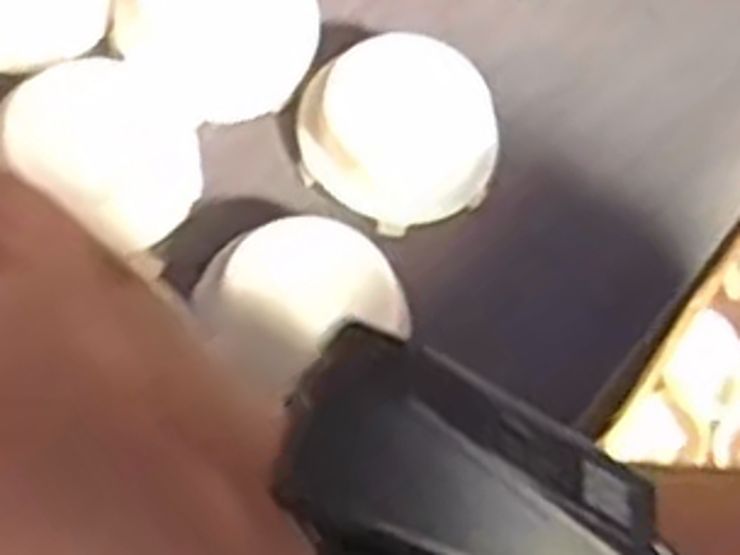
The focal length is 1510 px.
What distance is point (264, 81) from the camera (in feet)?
1.37

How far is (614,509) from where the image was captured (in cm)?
26.8

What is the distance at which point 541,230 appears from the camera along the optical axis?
1.403 feet

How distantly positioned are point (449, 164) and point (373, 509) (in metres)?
0.17

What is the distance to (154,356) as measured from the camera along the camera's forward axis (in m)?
0.29

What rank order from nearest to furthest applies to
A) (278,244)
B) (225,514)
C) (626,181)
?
(225,514), (278,244), (626,181)

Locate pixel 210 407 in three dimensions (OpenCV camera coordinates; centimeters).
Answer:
(-3.1, 2.5, 29.3)

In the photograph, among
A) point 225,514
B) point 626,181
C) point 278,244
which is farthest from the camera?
point 626,181

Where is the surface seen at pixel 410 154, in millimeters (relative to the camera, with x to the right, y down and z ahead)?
(10, -33, 409)

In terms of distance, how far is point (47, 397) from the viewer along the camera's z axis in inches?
10.62

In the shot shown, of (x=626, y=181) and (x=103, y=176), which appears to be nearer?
(x=103, y=176)

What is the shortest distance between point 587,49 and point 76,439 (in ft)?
0.78

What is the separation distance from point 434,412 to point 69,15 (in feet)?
0.66

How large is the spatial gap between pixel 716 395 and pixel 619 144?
0.45 meters

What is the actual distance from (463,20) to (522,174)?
5.0 cm

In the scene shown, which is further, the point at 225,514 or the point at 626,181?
the point at 626,181

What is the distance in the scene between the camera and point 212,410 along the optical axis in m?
0.29

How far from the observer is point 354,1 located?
0.44m

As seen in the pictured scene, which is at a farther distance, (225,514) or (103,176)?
(103,176)

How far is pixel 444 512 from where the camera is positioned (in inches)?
10.08

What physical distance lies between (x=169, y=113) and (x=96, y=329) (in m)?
0.12

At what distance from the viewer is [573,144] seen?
0.44 metres

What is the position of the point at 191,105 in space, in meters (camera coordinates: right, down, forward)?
(-0.048, -0.046, 0.406)
